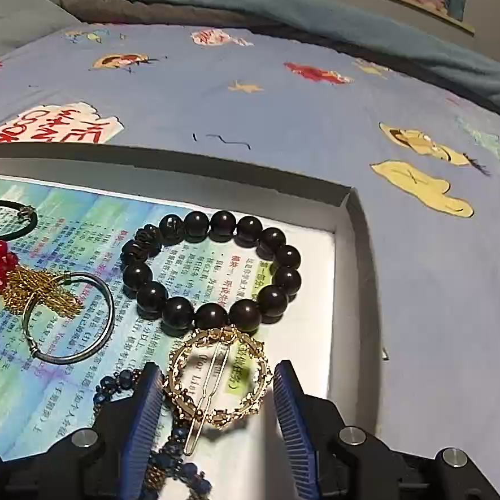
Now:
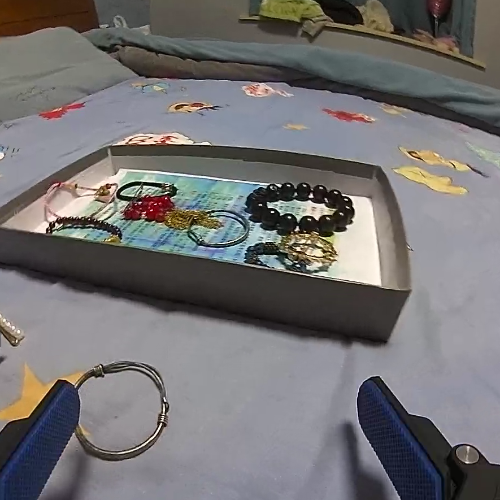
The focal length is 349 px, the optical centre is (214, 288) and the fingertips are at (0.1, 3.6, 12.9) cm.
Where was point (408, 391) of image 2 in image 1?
out of view
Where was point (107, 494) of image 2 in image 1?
out of view
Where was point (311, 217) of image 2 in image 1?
[217, 304]
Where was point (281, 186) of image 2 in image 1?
[185, 218]
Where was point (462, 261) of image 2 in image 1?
[464, 375]
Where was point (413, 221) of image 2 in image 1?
[398, 282]
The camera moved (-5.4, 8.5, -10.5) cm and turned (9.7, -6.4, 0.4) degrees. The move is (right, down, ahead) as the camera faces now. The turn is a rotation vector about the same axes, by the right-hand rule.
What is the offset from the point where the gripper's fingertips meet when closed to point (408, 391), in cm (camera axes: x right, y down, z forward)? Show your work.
In image 1: out of view, so can't triangulate
Estimated depth ≈ 13.6 cm
Right of the camera ≈ 8.8 cm
Down from the camera ≈ 4.7 cm
From the fingertips = (right, down, depth) - fingertips = (8.8, 4.7, 13.6) - (0.1, 3.6, 12.9) = (8.7, 1.1, 0.7) cm
Would the fingertips close on that exact spot? no
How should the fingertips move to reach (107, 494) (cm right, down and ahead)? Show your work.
In image 1: out of view, so can't triangulate
Estimated depth ≈ 11.2 cm
Right of the camera ≈ -4.1 cm
Down from the camera ≈ 7.9 cm
From the fingertips = (right, down, depth) - fingertips = (-4.1, 7.9, 11.2) - (0.1, 3.6, 12.9) = (-4.2, 4.3, -1.7) cm
Would the fingertips close on that exact spot? no
